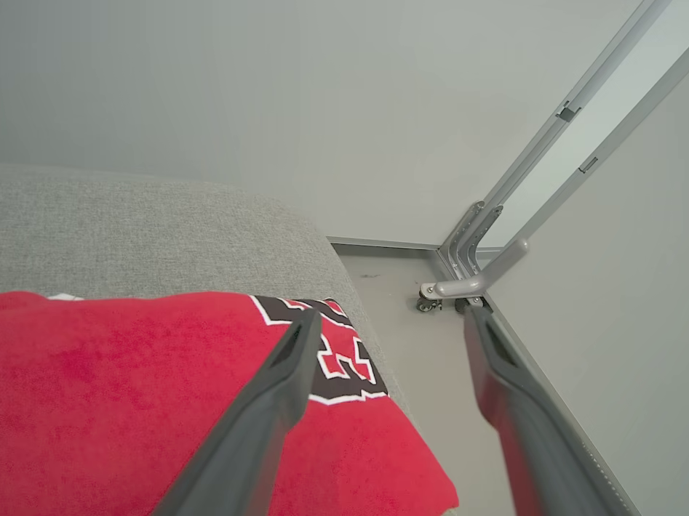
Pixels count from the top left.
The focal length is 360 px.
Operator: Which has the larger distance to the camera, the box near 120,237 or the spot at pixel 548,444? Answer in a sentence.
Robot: This photo doesn't show any box.
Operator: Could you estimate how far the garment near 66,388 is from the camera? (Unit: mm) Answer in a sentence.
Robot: Looking through the camera, the garment near 66,388 is about 134mm away.
